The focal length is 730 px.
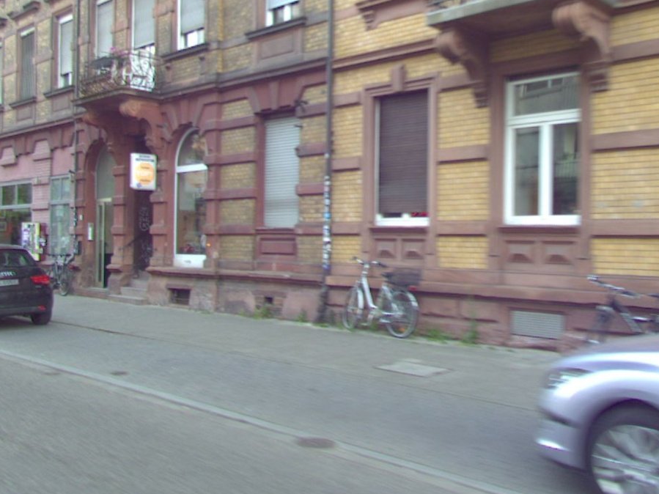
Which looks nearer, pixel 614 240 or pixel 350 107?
pixel 614 240

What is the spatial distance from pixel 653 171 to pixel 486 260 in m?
2.63

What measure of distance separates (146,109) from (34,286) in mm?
4930

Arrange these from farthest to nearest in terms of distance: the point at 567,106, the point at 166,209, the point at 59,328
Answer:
the point at 166,209, the point at 59,328, the point at 567,106

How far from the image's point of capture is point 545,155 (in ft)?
36.2

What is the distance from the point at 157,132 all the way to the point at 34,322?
4975 millimetres

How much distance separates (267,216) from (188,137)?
10.4 ft

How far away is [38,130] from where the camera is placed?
20.8 metres

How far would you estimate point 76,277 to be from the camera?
19016 mm

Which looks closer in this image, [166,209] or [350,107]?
[350,107]

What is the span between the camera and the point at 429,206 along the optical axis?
37.2ft

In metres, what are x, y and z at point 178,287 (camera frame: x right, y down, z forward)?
(-3.16, 0.83, 15.64)

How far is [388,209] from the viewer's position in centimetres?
1192

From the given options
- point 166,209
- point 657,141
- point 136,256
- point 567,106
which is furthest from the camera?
point 136,256

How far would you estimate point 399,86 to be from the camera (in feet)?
37.6

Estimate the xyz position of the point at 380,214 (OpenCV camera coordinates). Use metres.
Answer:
(0.86, -0.53, 12.08)

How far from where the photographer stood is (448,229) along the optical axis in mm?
10764

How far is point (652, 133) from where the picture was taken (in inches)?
338

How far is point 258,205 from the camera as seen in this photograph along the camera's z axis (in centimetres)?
1420

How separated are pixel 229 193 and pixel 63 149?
301 inches

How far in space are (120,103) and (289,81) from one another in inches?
197

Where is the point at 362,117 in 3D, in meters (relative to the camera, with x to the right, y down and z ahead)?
(0.57, -2.09, 12.11)

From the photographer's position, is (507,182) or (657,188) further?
(507,182)
